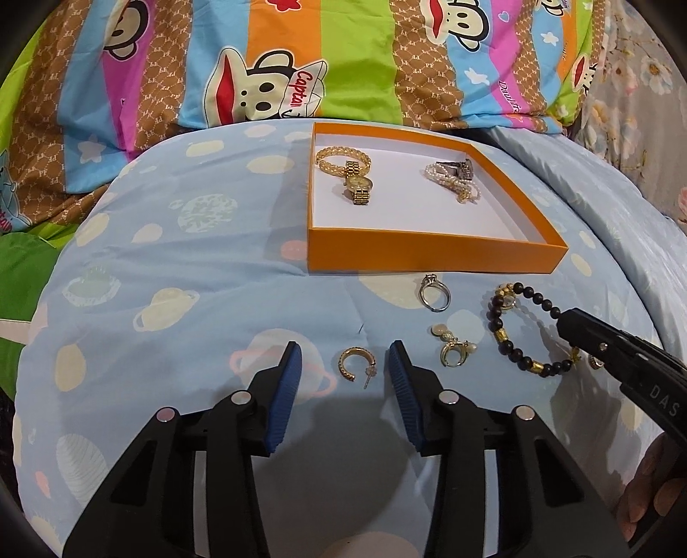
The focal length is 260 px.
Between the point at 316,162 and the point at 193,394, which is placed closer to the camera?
the point at 193,394

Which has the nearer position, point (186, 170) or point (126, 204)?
point (126, 204)

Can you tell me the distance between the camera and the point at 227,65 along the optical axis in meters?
0.296

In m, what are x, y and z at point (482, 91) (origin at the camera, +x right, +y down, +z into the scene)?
(0.307, -0.413, 0.411)

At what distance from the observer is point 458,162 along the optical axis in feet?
1.002

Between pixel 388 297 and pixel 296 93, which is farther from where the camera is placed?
pixel 296 93

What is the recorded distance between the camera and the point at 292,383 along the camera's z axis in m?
0.100

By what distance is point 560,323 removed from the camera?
0.125 m

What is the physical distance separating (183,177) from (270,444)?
264 millimetres

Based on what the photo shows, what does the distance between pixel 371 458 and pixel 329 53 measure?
53.7 cm

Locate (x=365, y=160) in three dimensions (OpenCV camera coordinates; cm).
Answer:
(2.3, -12.6, 26.2)

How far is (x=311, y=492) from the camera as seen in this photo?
8.3cm

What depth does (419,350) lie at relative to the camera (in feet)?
0.434

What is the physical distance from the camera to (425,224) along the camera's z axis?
0.203 metres

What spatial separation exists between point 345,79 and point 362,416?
500 millimetres

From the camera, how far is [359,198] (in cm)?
20.6

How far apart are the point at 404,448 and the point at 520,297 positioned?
13.5 centimetres

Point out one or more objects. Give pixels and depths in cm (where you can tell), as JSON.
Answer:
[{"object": "blue planet-print bedcover", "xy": [193, 266], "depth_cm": 15.3}, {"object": "striped cartoon-monkey quilt", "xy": [266, 59], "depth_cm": 32.0}, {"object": "orange shallow box", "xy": [429, 253], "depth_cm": 15.4}, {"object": "gold hoop earring", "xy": [357, 364]}, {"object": "stone", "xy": [434, 292], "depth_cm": 15.8}, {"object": "small gold-and-pearl earring", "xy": [452, 350], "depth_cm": 13.3}]
